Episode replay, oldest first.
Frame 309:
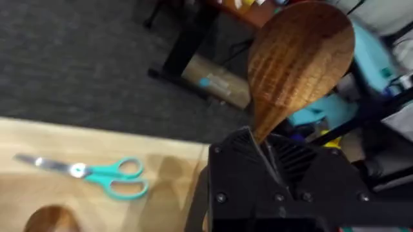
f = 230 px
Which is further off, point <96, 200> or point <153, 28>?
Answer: It's point <153, 28>.
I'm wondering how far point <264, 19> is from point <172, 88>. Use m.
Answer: Roughly 0.84 m in a straight line.
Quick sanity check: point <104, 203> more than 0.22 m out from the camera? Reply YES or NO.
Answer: YES.
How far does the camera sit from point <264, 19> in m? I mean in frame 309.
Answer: Close to 1.63 m.
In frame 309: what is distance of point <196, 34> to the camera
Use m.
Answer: About 1.49 m from the camera.
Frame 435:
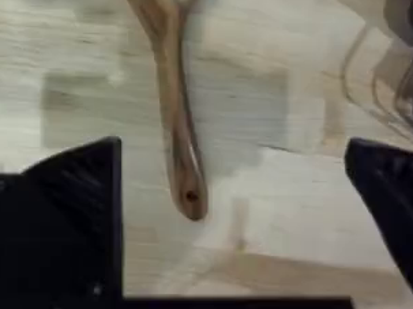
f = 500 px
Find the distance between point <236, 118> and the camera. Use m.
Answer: It's roughly 0.41 m from the lens.
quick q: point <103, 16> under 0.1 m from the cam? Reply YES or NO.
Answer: NO.
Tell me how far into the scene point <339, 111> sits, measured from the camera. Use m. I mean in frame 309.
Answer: Somewhere near 1.95 m.
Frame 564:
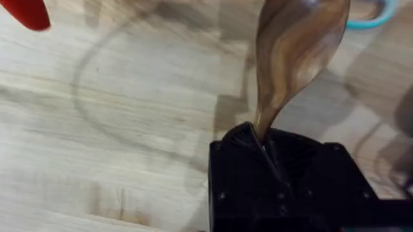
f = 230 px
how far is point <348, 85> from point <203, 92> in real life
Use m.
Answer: 0.16 m or so.
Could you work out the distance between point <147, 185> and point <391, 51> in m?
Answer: It's about 0.31 m.
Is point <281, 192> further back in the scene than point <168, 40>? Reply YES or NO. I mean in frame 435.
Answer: YES.
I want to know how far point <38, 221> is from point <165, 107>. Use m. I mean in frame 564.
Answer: Best guess: 0.22 m.
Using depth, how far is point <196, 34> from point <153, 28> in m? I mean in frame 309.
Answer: Straight line: 0.79 m.
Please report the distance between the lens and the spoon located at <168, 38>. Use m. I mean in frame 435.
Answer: That's 0.36 m.
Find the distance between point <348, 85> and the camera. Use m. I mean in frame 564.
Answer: That's 0.26 m.
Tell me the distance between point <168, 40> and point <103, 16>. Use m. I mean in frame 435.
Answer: Somewhere around 0.05 m.
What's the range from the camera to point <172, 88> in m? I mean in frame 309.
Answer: Point <172, 88> sits about 1.86 m away.
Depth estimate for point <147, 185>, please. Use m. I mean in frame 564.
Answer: Estimated at 0.29 m.
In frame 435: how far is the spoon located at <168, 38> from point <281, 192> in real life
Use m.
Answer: 0.16 m or so.
